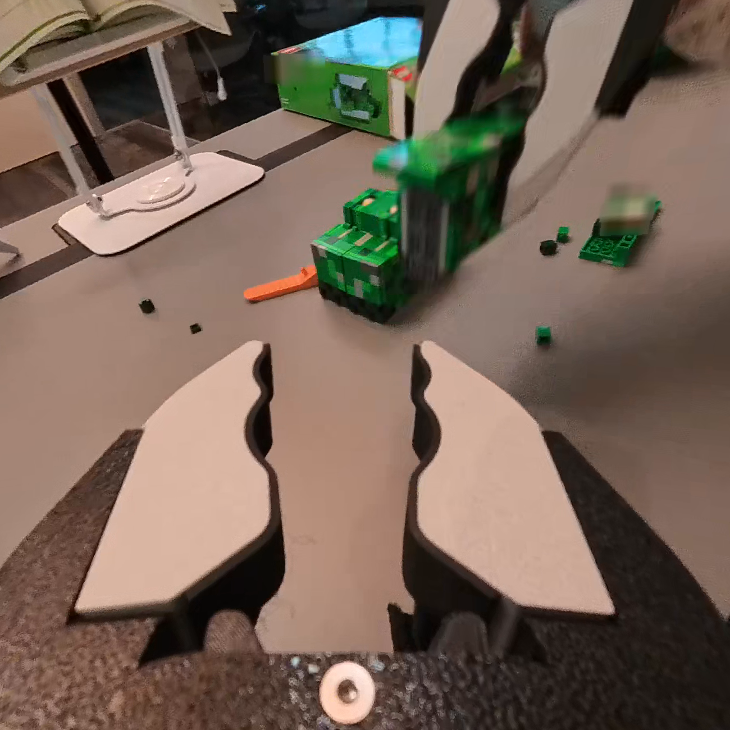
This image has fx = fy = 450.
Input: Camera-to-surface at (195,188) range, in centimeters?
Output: 55.3 cm.
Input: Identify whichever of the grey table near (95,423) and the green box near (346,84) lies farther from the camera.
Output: The green box.
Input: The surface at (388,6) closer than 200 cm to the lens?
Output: Nope.
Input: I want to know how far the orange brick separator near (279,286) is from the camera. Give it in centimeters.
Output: 37.9 cm.
